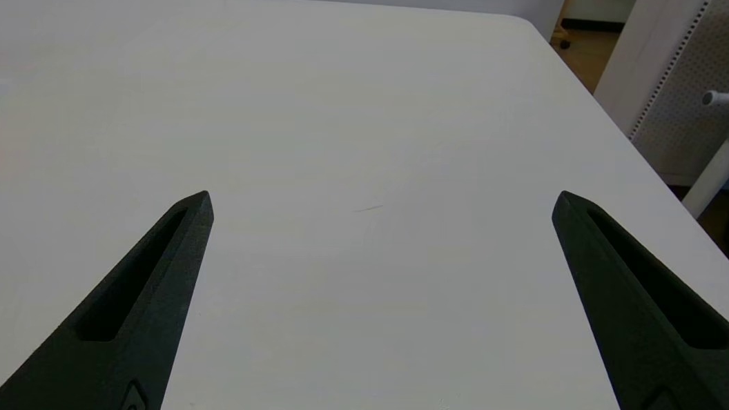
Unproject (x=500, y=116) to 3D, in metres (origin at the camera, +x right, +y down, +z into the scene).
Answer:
(0.114, -0.074, 0.396)

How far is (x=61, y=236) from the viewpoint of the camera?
0.236 meters

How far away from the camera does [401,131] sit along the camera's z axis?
0.361 metres

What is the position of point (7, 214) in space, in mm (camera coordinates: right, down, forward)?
(-222, 4, 242)

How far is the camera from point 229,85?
0.377 m

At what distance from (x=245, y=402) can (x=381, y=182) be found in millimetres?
176

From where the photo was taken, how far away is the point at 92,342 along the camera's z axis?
70 millimetres

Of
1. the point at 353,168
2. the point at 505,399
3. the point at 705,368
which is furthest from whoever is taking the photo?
the point at 353,168

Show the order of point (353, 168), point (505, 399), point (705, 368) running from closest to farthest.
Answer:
point (705, 368)
point (505, 399)
point (353, 168)

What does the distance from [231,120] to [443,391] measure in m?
0.248

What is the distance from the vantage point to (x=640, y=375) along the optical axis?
9.3cm

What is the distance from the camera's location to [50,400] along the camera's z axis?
59mm

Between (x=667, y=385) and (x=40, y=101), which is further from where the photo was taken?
(x=40, y=101)

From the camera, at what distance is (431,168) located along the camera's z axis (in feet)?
1.096

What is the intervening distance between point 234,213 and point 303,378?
11.6 centimetres

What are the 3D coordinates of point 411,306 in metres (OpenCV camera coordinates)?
(0.025, 0.055, 0.243)

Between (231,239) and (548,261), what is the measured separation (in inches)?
7.57

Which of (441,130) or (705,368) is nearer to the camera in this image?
(705,368)

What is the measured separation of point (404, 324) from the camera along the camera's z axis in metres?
0.234

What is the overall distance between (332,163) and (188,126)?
116mm

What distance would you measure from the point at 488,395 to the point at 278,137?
226mm

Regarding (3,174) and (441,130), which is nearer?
(3,174)

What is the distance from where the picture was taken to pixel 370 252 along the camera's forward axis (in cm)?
26.6
